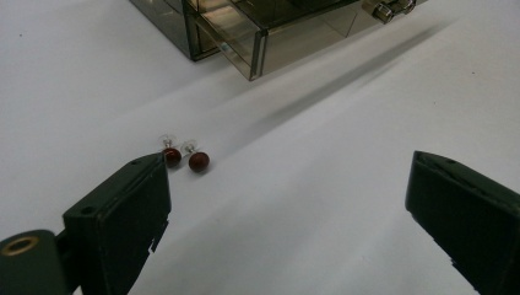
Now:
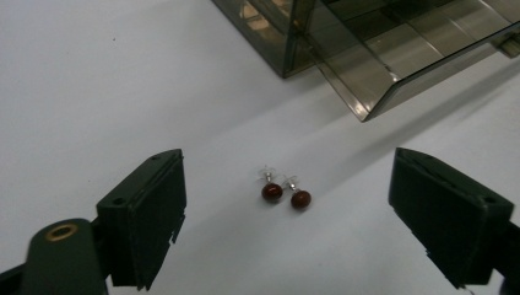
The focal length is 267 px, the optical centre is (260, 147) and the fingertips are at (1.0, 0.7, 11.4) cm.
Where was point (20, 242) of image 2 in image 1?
out of view
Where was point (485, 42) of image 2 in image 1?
[351, 2]
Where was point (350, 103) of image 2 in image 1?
[240, 68]
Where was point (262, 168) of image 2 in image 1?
[163, 136]
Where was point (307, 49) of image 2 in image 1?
[208, 30]
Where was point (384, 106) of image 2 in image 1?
[263, 60]
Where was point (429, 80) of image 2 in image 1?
[312, 43]
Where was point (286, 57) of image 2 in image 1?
[189, 38]
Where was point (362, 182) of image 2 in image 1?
[265, 144]
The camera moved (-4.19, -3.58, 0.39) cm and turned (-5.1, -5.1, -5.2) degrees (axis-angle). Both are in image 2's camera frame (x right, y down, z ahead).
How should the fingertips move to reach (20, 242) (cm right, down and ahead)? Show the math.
In image 1: out of view, so can't triangulate
Estimated depth ≈ 13.0 cm
Right of the camera = (x − centre x) × depth / focal length = (20 − 260) × 13.0 / 267 = -11.7 cm
Down from the camera = (y − centre y) × depth / focal length = (242 − 147) × 13.0 / 267 = 4.6 cm
Offset = (right, down, depth) − fingertips = (-11.7, 4.6, 13.0) − (1.0, 0.7, 11.4) = (-12.7, 3.9, 1.6) cm
Between the fingers? no
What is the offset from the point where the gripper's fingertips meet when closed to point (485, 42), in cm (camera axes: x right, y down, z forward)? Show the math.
In image 1: (351, 2)
Lens distortion: small
Without the rotation = (351, 2) rotated by (5.1, 5.1, 5.2) degrees = (400, -26)
Disparity in x = 400 − 485 = -85 px
Pixels from centre = 400 − 260 = 140 px
Depth = (focal length × move right − pixels from centre × move ahead) / disparity = (267 × (-4.19) − 140 × 0.39) / (-85) = (-1118.73 − 54.6) / (-85) = -1173.33 / (-85) = 13.8 cm
Right of the camera = (x − centre x) × depth / focal length = (485 − 260) × 13.8 / 267 = 11.6 cm
Down from the camera = (y − centre y) × depth / focal length = (42 − 147) × 13.8 / 267 = -5.4 cm
Offset = (right, down, depth) − fingertips = (11.6, -5.4, 13.8) − (1.0, 0.7, 11.4) = (10.6, -6.1, 2.4) cm
Between the fingers? no
